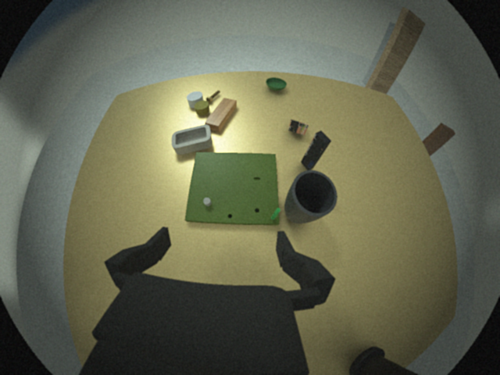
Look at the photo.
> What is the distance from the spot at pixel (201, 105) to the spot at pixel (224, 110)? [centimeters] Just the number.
6.6
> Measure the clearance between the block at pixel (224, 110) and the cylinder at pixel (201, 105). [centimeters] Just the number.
2.3
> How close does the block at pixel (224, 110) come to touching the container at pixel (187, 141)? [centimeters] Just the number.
0.9
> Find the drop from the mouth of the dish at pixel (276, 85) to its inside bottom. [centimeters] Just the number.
1.4
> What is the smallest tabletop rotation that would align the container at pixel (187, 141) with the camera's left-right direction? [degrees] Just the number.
14
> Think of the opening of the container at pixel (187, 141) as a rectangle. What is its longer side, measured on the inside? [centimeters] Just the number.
7.0
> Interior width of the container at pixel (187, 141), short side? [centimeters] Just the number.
3.3
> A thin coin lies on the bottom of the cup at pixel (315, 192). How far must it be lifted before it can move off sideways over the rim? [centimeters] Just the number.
8.0
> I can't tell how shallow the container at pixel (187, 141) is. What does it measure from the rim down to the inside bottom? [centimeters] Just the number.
1.7
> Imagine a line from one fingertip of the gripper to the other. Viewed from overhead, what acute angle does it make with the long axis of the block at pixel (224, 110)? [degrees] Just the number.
69
